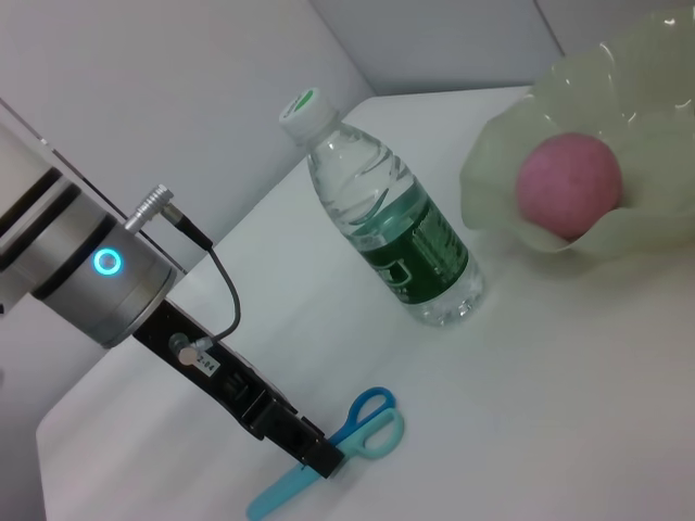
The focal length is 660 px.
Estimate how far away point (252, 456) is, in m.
0.48
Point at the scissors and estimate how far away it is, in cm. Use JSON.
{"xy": [369, 424], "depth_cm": 41.7}
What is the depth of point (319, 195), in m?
0.41
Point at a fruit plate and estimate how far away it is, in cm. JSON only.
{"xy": [494, 163], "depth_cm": 47.6}
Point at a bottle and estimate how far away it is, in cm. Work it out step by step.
Pixel: (402, 240)
Endpoints: (292, 101), (468, 313)
Size in the image = sqrt((468 - 292)^2 + (313 - 101)^2) = 276 px
True size ≈ 18.0 cm
Depth = focal length * true size / size in the image = 660 * 18.0 / 276 = 43.0 cm
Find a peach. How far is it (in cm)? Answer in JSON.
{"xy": [567, 185], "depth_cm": 39.8}
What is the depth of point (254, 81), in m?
0.86
